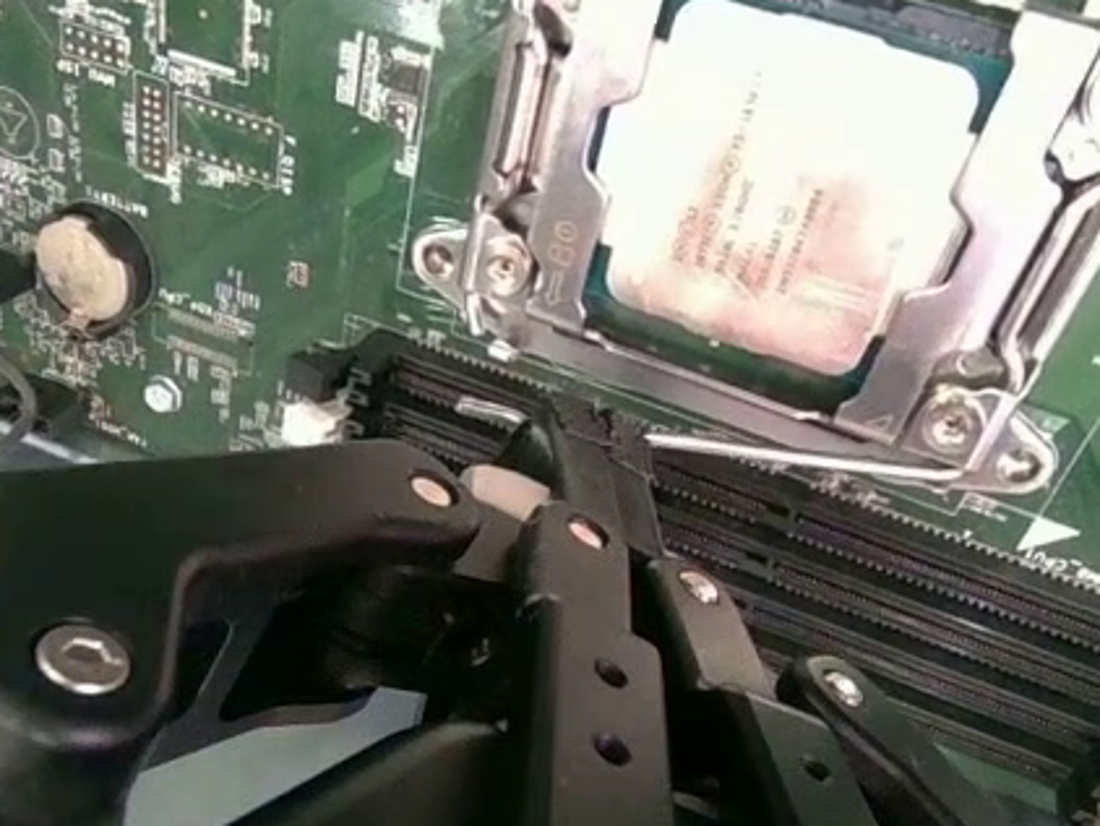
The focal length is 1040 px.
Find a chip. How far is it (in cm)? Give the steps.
Location: (785, 157)
Edges: (605, 131), (959, 239)
Apparent size = sqrt((959 - 605)^2 + (239 - 131)^2) = 370 px
Physical size: about 4.9 cm
Depth = focal length * physical size / apparent size = 1040 * 4.9 / 370 = 13.8 cm
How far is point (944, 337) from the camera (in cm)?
13.9
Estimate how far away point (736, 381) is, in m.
0.155
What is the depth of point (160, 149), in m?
0.175
